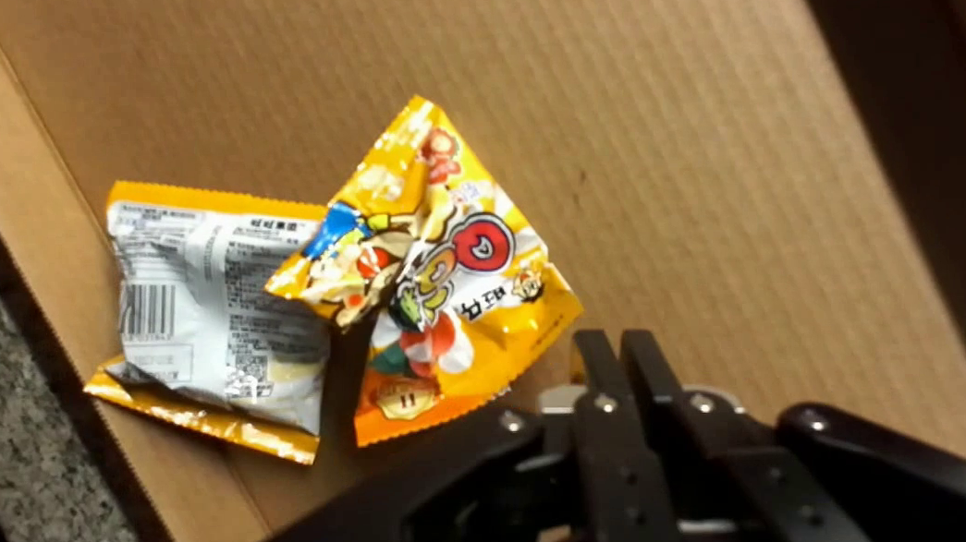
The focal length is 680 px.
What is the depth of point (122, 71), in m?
0.281
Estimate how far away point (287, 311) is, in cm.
25.4
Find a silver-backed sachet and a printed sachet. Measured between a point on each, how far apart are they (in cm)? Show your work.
Silver-backed sachet: at (213, 312), depth ≈ 25.7 cm
Printed sachet: at (462, 293), depth ≈ 22.0 cm
Offset across the image ≈ 9.6 cm
Depth offset = 25.7 − 22.0 = 3.7 cm
Straight-line distance = √(offset across the image² + depth offset²) = √(9.6² + 3.7²) = 10.3 cm
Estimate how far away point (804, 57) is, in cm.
21.9
